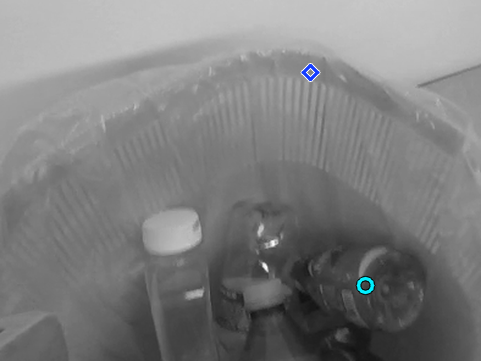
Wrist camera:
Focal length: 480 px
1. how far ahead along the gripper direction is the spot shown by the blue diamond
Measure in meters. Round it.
about 0.24 m
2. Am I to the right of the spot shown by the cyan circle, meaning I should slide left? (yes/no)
no
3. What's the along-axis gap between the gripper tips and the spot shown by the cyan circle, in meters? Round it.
about 0.19 m
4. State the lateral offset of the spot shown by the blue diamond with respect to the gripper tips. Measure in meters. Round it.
0.01 m to the right
